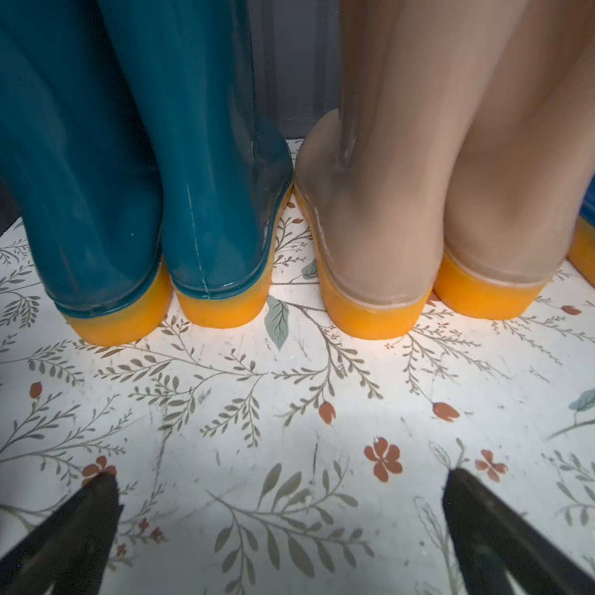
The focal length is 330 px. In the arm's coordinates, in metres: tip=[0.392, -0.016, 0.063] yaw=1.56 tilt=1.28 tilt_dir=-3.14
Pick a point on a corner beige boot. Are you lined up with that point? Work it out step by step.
Corner beige boot: pixel (422, 50)
Going straight down, the gripper lands at: (284, 533)
Error right in the image: about 0.043 m
Error up in the image: about 0.076 m
Image right, in the arm's axes = (cos(yaw), sin(yaw)) = (cos(1.56), sin(1.56)) = (0.011, 1.000)
Image up, in the arm's axes = (-sin(yaw), cos(yaw)) = (-1.000, 0.011)
Move = error right * image right + error up * image up = 0.043 * (0.011, 1.000) + 0.076 * (-1.000, 0.011) = (-0.076, 0.044) m
New position = tip + move = (0.392, -0.016) + (-0.076, 0.044) = (0.316, 0.028) m
Distance to move = sqrt((-0.076)^2 + 0.044^2) = 0.088 m
Lined up (within 0.02 m)? 0.088 >= 0.02, so no
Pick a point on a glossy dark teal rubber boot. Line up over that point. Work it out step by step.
Glossy dark teal rubber boot: pixel (181, 42)
Going straight down, the gripper lands at: (284, 533)
Error right in the image: about -0.026 m
Error up in the image: about 0.090 m
Image right, in the arm's axes = (cos(yaw), sin(yaw)) = (cos(1.56), sin(1.56)) = (0.011, 1.000)
Image up, in the arm's axes = (-sin(yaw), cos(yaw)) = (-1.000, 0.011)
Move = error right * image right + error up * image up = -0.026 * (0.011, 1.000) + 0.090 * (-1.000, 0.011) = (-0.090, -0.025) m
New position = tip + move = (0.392, -0.016) + (-0.090, -0.025) = (0.302, -0.041) m
Distance to move = sqrt((-0.090)^2 + (-0.025)^2) = 0.093 m
Lined up to begin with (within 0.02 m)? 0.093 >= 0.02, so no
